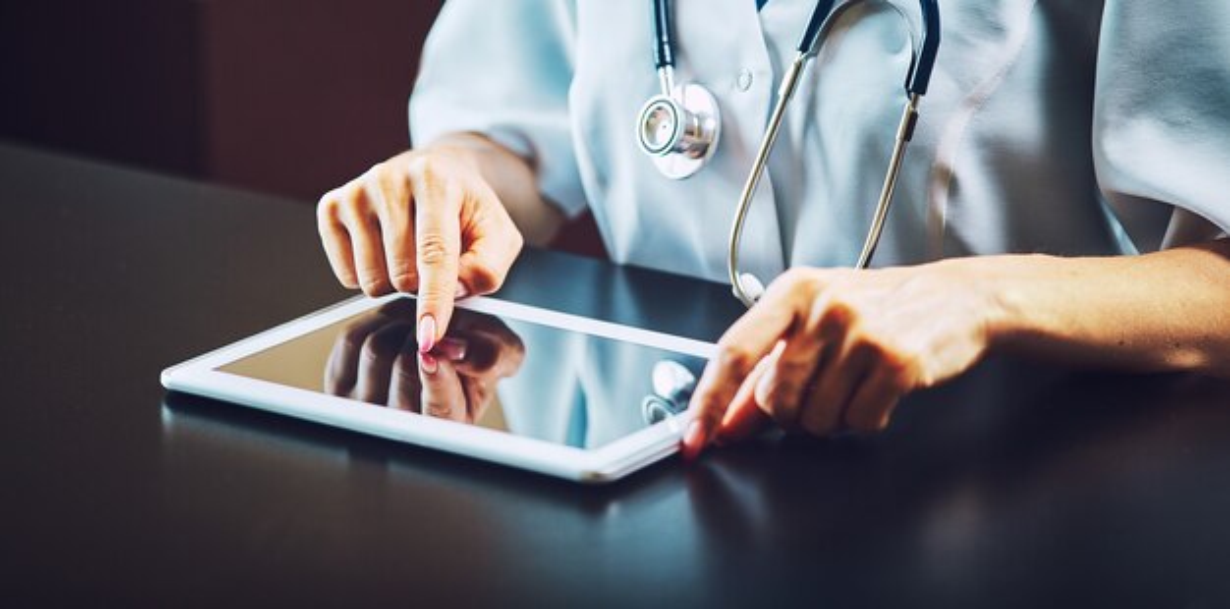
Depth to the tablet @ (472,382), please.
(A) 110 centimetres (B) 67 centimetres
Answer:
(A) 110 centimetres
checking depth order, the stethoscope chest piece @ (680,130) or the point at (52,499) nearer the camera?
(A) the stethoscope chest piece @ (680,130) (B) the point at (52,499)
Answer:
(B) the point at (52,499)
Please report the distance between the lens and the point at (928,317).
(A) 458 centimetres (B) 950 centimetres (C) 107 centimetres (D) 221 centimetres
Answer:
(C) 107 centimetres
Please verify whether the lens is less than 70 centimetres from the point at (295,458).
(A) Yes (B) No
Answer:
(B) No
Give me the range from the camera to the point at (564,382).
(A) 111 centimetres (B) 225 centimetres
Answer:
(A) 111 centimetres
